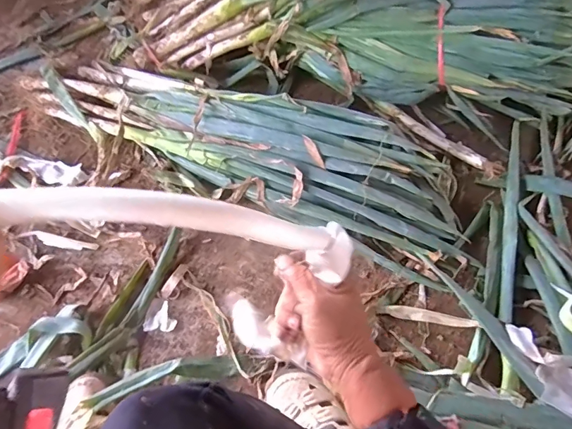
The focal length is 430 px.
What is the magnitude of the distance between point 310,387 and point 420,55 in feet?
2.368

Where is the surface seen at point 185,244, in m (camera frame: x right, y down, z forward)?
(-0.198, 0.059, 0.839)

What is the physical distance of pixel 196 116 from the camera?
90.4cm

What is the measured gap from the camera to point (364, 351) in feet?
1.060

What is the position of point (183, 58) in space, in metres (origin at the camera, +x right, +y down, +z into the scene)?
(-0.249, -0.379, 1.040)

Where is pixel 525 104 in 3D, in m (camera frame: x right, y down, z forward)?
(0.560, -0.258, 0.993)

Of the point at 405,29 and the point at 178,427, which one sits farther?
the point at 405,29

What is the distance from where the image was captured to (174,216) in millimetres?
271

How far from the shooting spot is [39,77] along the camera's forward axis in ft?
3.308

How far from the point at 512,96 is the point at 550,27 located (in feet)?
0.490

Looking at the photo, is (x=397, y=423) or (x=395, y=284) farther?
(x=395, y=284)

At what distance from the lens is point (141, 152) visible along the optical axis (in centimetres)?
94.8

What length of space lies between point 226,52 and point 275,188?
1.283ft

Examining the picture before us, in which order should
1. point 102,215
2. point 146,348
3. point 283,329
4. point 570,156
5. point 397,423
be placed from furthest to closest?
1. point 570,156
2. point 146,348
3. point 283,329
4. point 397,423
5. point 102,215

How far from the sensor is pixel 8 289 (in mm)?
777

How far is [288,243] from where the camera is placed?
0.309 m

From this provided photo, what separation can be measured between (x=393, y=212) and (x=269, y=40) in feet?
1.618

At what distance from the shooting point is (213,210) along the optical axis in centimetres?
28.7

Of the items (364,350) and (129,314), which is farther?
(129,314)

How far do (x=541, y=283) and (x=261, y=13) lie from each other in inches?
32.16

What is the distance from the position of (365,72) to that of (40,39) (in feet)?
2.872

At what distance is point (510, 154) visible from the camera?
0.925m

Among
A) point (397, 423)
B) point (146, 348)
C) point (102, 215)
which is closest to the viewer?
point (102, 215)
